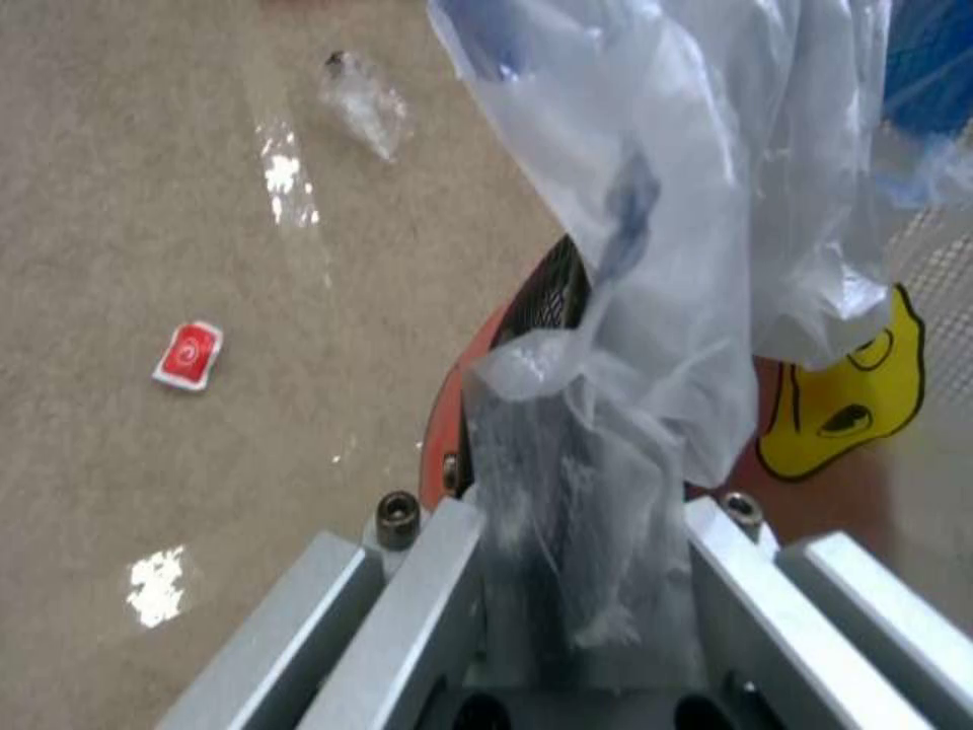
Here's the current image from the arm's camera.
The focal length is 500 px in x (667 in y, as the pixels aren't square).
**How wide is the small red square sachet at (188, 361) where the fingers would close on it in meters? A rough figure will do. Format: JSON**
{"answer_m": 0.04}

**Camera distance of the small red square sachet at (188, 361) in meters? A rough figure will do. Format: JSON**
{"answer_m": 0.46}

